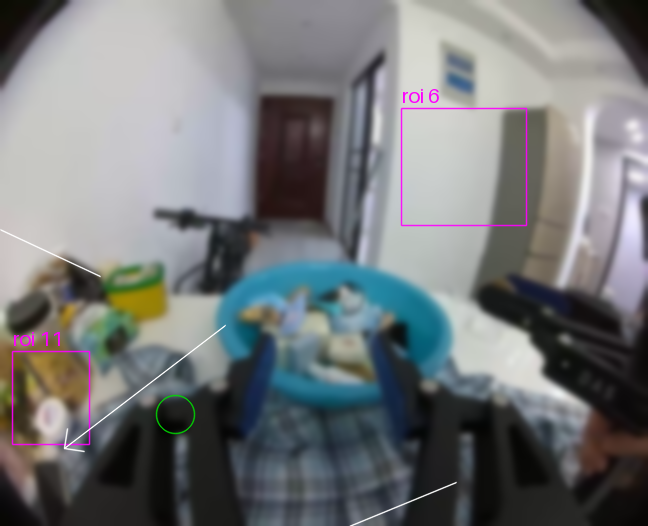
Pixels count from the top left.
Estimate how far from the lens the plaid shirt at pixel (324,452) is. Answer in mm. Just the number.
238
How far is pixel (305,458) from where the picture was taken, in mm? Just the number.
220
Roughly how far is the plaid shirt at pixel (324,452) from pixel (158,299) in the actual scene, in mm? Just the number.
420
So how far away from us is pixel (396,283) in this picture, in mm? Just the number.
467
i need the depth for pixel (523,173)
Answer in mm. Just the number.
1252
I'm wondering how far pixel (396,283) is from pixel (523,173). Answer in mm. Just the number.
1686
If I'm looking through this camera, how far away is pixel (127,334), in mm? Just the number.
342
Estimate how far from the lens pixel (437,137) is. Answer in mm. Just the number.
1380
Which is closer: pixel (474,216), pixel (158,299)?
pixel (158,299)
